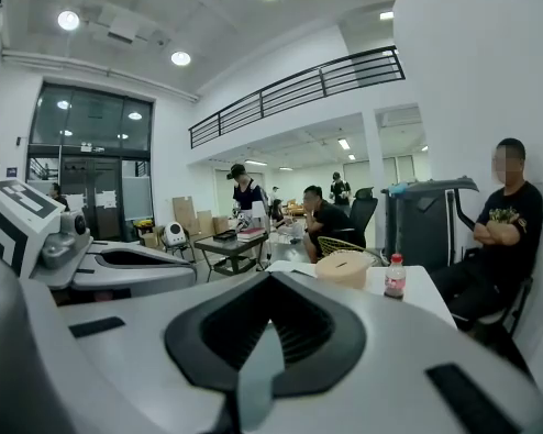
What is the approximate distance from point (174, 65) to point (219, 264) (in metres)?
6.103

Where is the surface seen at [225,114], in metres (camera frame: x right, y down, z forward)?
(-1.262, -2.779, 3.935)

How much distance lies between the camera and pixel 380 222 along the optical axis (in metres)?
2.495

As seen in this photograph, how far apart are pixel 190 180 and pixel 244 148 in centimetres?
237.3

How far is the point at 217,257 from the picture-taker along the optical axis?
3.315 meters

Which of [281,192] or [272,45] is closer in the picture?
[272,45]

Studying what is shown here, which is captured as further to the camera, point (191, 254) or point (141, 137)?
point (141, 137)

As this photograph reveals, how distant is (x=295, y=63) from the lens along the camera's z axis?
9.285 ft

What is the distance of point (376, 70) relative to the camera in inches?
81.37

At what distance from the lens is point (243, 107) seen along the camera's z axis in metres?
3.647

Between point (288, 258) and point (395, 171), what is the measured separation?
5792 mm

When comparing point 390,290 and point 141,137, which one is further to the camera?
point 141,137

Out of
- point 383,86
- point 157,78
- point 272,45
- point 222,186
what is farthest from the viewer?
point 222,186

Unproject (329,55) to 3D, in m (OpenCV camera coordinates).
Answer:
(1.253, -3.346, 2.427)

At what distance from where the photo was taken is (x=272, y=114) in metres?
3.202

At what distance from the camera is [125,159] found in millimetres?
3804

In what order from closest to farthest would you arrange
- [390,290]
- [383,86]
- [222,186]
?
1. [390,290]
2. [383,86]
3. [222,186]

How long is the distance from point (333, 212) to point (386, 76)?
2.829 m

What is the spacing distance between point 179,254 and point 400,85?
499.9 cm

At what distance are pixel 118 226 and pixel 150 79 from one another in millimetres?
4422

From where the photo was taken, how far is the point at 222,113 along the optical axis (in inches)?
162.34

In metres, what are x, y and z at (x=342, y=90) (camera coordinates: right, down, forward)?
(1.373, -2.355, 2.470)

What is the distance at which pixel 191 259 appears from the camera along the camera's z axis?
297.9 centimetres
